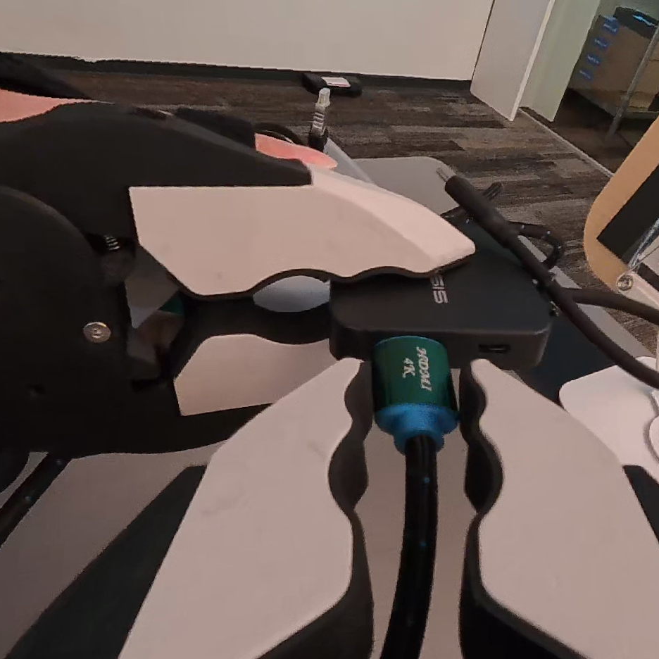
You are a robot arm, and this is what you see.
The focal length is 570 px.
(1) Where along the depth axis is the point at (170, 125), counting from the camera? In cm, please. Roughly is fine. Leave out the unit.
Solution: 13
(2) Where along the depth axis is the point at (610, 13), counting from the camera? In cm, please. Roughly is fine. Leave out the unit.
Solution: 338
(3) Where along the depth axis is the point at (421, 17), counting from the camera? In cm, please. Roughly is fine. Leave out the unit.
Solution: 319
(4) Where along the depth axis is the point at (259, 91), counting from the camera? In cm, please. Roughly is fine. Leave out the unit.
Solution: 292
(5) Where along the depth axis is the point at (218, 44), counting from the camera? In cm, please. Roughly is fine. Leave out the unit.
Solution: 288
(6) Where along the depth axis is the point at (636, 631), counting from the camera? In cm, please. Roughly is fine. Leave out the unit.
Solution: 6
